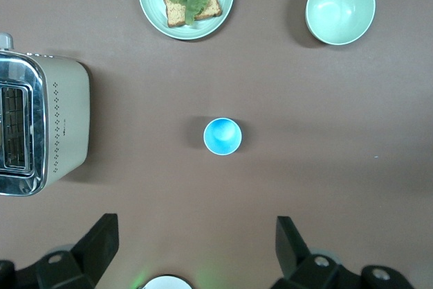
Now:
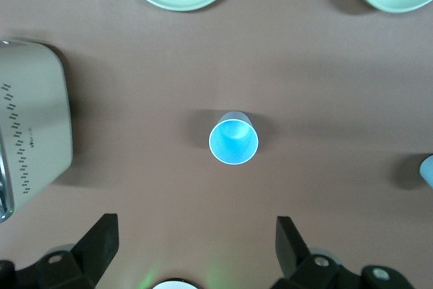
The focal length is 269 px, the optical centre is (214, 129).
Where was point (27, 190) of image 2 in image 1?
[55, 170]
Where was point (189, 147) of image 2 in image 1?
[185, 147]
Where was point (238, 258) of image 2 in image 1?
[225, 252]
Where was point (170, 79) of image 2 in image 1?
[173, 91]
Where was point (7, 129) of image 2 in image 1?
[52, 115]
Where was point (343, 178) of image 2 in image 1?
[311, 175]
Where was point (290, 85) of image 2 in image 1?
[266, 97]
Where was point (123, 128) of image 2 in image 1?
[132, 131]
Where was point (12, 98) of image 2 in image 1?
[57, 93]
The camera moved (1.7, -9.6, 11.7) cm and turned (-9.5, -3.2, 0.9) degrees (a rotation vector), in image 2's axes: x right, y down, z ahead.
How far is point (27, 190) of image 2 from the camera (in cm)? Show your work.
In image 1: (55, 170)
Lens distortion: small
Without the rotation = (55, 170) rotated by (9.5, 3.2, -0.9) degrees = (77, 127)
Parallax in y = 127 − 190 = -63 px
Pixels from centre = 127 − 129 = -2 px
Depth = (focal length × move down − pixels from centre × move ahead) ÷ parallax = (269 × (-9.6) − (-2) × 11.7) ÷ (-63) = (-2582.4 − (-23.4)) ÷ (-63) = -2559 ÷ (-63) = 40.6 cm
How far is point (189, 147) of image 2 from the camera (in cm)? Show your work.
In image 1: (185, 147)
Lens distortion: small
Without the rotation = (185, 147) rotated by (9.5, 3.2, -0.9) degrees = (200, 103)
Parallax in y = 103 − 147 = -44 px
Pixels from centre = 103 − 129 = -26 px
Depth = (focal length × move down − pixels from centre × move ahead) ÷ parallax = (269 × (-9.6) − (-26) × 11.7) ÷ (-44) = (-2582.4 − (-304.2)) ÷ (-44) = -2278.2 ÷ (-44) = 51.8 cm
